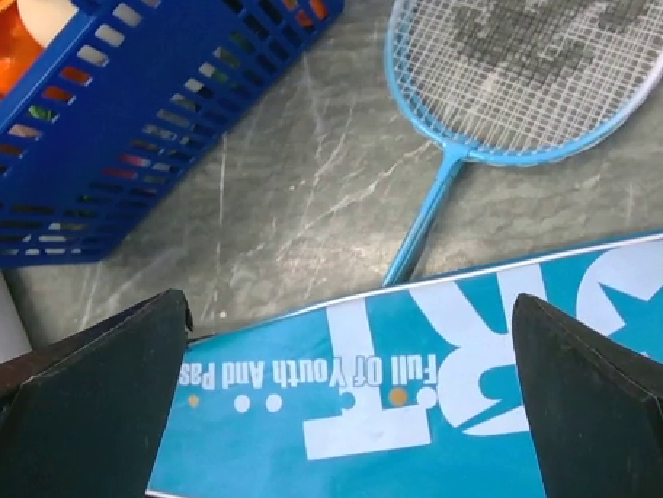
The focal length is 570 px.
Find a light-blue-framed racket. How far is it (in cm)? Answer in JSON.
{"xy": [541, 10], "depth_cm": 40.7}
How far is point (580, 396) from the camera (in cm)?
10.1
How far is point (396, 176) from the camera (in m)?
0.44
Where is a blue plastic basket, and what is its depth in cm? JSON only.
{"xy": [99, 131], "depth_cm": 38.8}
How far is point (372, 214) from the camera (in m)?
0.44
